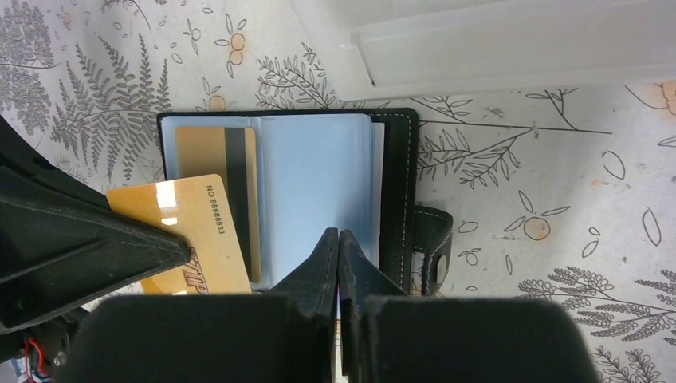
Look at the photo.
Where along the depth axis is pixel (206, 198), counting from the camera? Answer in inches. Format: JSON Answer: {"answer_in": 6.4}
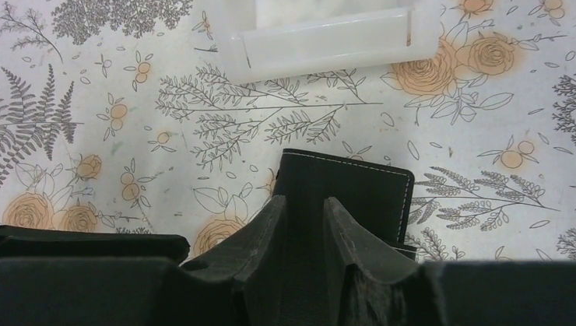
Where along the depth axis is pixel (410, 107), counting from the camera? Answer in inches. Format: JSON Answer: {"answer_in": 8.1}
